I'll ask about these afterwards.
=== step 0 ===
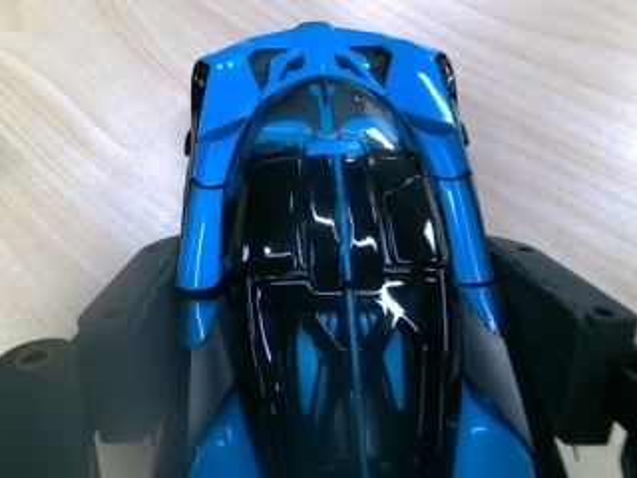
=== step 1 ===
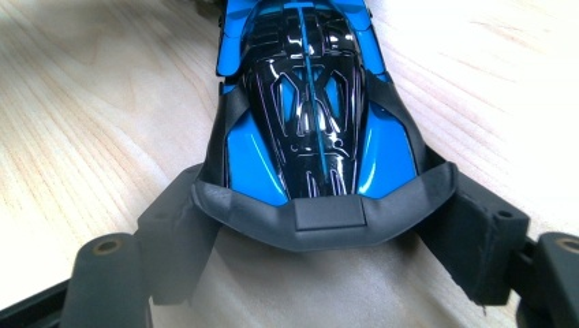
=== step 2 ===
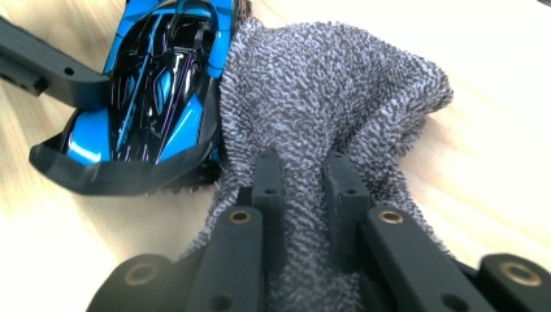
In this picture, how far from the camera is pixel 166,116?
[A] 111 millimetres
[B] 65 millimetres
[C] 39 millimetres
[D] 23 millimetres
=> A
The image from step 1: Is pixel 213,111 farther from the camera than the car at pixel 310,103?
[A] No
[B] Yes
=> B
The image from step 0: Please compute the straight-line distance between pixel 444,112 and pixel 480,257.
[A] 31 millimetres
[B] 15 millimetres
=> A
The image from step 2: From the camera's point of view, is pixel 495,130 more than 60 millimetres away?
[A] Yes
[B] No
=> A
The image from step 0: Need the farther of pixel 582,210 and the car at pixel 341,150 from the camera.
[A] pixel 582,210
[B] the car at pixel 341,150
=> A
